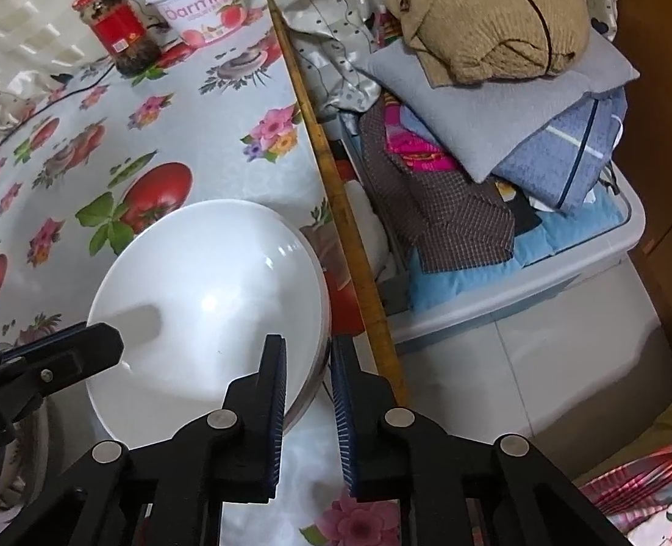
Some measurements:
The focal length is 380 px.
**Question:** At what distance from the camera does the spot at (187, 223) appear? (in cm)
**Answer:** It's 15.9 cm away.

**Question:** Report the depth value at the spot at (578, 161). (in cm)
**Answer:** The spot at (578, 161) sits about 41.4 cm away.

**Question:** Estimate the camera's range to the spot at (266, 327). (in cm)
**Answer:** Maybe 16.3 cm.

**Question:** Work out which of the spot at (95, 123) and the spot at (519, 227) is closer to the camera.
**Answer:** It's the spot at (95, 123).

